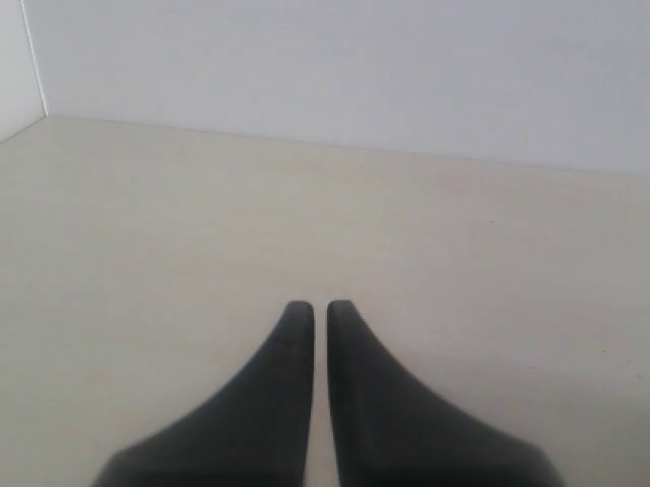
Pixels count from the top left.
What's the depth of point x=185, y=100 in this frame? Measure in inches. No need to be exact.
Roughly 27 in.

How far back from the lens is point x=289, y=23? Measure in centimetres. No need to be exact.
61 cm from the camera.

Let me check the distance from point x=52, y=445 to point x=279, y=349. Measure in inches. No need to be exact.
Close to 11 in.

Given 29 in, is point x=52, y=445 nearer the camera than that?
yes

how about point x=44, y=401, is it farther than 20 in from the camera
no

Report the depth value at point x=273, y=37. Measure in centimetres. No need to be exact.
It's roughly 62 cm from the lens.

